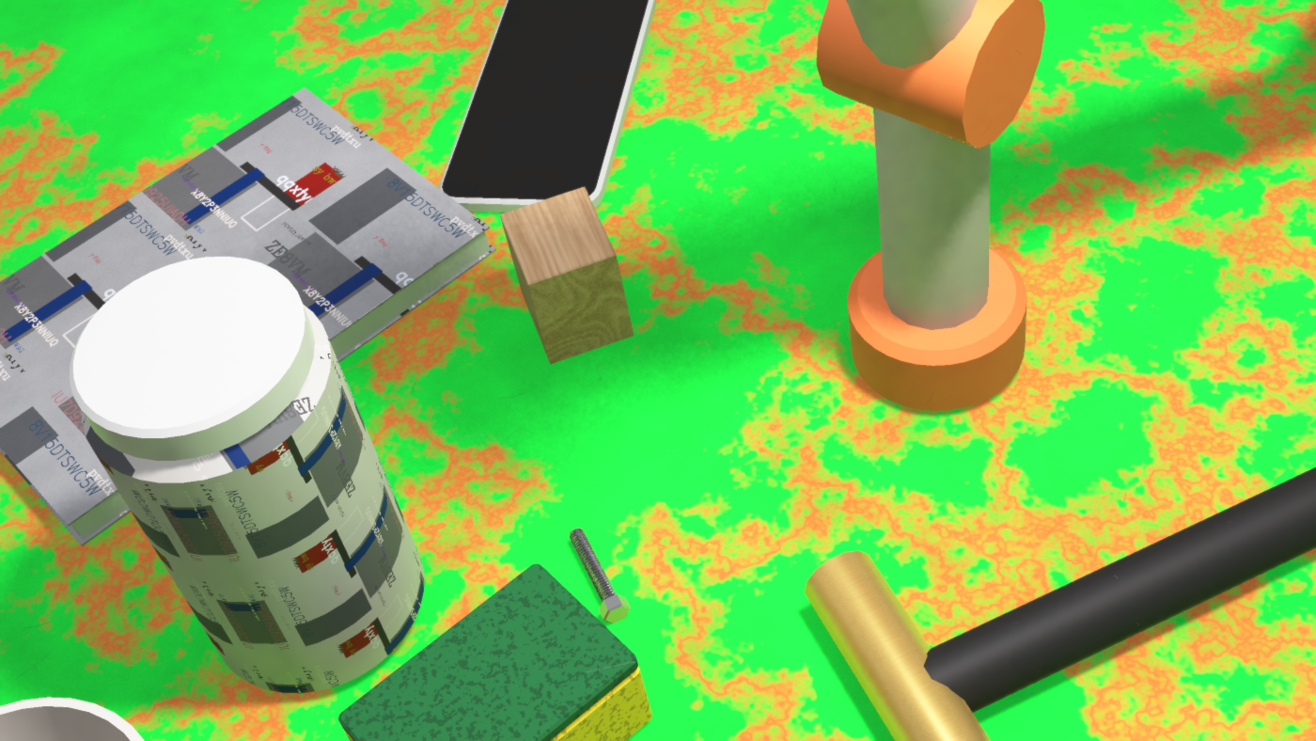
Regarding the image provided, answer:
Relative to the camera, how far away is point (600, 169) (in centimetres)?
78.3

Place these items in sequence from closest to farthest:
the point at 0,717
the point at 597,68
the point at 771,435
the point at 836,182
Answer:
the point at 0,717 < the point at 771,435 < the point at 836,182 < the point at 597,68

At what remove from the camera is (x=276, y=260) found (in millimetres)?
763

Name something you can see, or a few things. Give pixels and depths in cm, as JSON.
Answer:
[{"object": "jar", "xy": [250, 470], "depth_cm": 53.6}, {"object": "bolt", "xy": [610, 600], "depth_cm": 63.1}]

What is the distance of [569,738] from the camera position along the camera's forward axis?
22.65 inches

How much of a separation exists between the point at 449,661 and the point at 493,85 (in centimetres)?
33.8

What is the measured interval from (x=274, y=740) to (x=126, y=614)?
0.292ft

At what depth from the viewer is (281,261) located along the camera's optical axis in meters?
0.762

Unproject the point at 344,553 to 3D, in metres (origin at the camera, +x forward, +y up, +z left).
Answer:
(0.586, -0.061, 0.105)

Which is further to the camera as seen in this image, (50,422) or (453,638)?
(50,422)

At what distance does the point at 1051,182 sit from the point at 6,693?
0.469 metres

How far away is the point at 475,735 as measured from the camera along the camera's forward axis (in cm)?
56.7

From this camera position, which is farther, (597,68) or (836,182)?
(597,68)

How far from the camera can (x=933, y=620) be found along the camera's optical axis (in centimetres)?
61.9

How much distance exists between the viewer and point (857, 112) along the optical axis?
79.6 centimetres

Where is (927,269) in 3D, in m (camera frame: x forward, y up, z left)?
(0.635, 0.037, -0.098)

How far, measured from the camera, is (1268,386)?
2.182 ft

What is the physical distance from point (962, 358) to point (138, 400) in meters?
0.298
